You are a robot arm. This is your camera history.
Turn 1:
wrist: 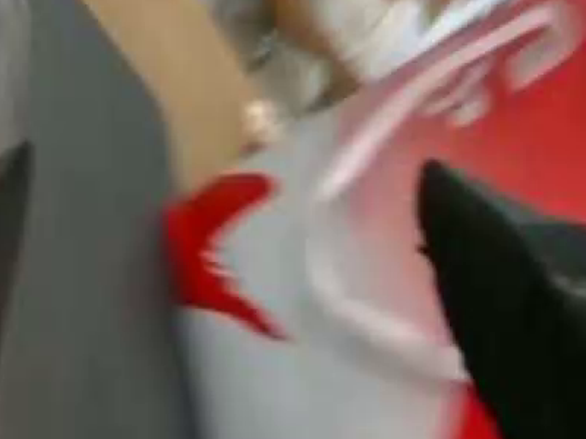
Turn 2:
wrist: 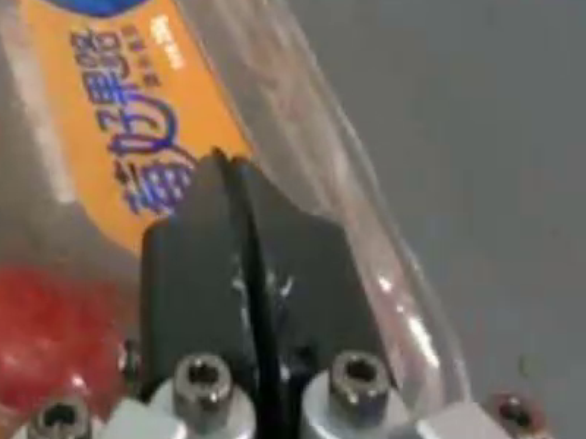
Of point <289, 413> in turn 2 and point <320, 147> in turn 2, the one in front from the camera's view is point <289, 413> in turn 2.
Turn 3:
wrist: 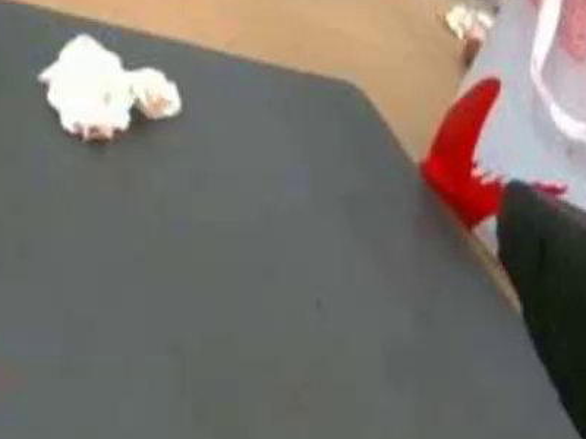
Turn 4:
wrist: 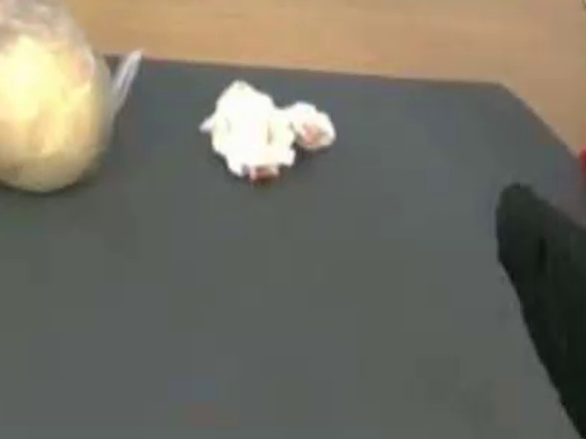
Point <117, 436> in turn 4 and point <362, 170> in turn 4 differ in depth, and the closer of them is point <117, 436> in turn 4.
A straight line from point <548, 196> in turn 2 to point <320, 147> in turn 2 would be 70 mm long.
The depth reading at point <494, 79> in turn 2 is 250 mm.
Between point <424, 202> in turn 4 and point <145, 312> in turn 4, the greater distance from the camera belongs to point <424, 202> in turn 4.
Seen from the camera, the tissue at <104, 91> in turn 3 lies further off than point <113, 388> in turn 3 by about 113 mm.
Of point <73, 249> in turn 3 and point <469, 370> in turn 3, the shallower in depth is point <73, 249> in turn 3.
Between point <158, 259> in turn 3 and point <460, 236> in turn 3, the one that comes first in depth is point <158, 259> in turn 3.
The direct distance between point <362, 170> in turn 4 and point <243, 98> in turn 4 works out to 83 mm.
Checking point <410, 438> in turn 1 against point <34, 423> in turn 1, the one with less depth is point <34, 423> in turn 1.
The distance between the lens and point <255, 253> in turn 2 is 118 mm.
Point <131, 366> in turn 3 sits 298 mm from the camera.
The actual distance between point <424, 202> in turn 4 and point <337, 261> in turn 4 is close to 93 mm.
